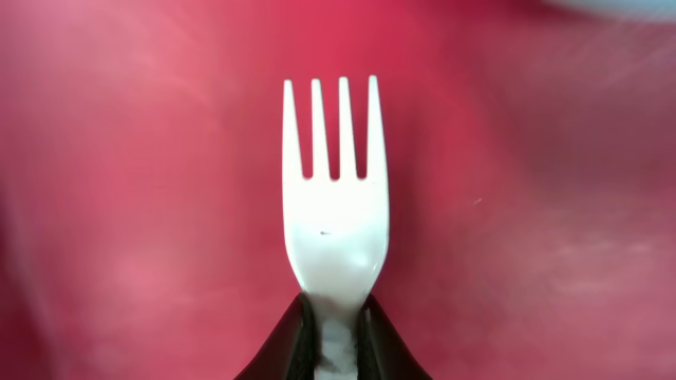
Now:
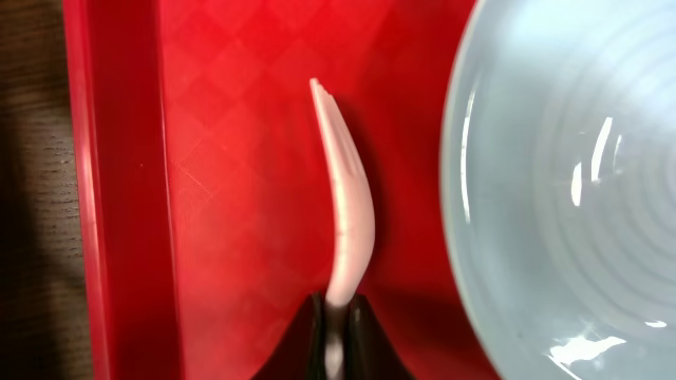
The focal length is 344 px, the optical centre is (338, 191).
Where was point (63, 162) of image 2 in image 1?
out of view
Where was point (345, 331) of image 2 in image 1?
on the gripper
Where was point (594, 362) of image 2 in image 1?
out of view
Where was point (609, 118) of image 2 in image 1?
out of view
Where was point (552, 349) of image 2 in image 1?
out of view
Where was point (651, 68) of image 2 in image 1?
out of view
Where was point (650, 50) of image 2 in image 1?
out of view
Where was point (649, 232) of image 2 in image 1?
out of view
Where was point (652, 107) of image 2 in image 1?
out of view
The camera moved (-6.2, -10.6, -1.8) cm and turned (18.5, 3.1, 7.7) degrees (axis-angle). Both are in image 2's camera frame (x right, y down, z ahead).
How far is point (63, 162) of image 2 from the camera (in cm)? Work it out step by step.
In image 1: out of view, so can't triangulate
Estimated depth ~ 9.7 cm
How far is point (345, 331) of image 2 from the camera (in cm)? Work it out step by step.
In image 1: it moves with the camera, so can't triangulate
Estimated depth ~ 9.0 cm
